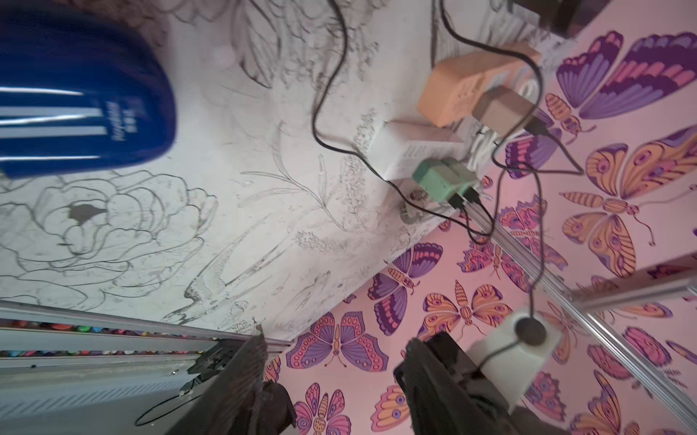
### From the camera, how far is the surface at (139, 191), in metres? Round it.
approximately 0.15 m

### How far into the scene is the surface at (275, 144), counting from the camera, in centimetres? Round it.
approximately 19 cm

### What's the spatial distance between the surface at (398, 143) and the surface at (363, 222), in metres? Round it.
approximately 0.18 m

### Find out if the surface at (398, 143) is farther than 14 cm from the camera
yes

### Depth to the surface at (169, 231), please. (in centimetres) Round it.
approximately 18 cm

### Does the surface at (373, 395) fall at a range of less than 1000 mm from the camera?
yes

